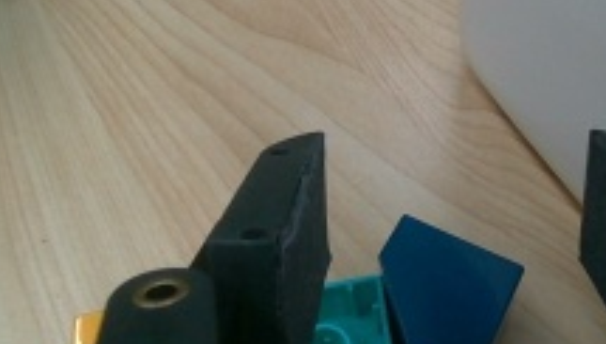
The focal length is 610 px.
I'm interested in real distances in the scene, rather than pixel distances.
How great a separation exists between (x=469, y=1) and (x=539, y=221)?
2.72 inches

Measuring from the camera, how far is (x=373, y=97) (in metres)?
0.212

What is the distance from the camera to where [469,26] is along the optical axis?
7.22 inches

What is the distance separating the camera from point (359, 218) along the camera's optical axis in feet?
0.610

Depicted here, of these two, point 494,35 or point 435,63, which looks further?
point 435,63

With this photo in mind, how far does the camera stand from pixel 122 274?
18.8 cm

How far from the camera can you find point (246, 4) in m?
0.250

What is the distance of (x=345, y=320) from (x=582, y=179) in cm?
7.3

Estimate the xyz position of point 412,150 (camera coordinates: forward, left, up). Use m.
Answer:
(0.197, -0.036, 0.007)

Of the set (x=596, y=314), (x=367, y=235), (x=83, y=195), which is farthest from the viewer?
(x=83, y=195)

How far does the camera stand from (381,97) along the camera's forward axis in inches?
8.33

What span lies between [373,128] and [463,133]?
0.030 m

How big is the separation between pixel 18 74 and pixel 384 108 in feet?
0.450

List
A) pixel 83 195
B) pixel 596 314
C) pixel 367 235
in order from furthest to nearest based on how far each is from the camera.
pixel 83 195 → pixel 367 235 → pixel 596 314

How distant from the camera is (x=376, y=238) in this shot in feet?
0.594

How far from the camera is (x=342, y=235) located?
0.602 ft

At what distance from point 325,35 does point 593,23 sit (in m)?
0.125

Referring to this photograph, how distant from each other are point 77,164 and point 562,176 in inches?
6.05

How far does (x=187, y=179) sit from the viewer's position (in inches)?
8.03

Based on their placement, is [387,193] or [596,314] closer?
[596,314]

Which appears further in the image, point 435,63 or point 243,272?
point 435,63

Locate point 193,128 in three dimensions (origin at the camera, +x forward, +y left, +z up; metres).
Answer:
(0.216, 0.036, 0.015)

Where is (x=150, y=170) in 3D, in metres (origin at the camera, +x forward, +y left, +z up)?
(0.208, 0.048, 0.001)
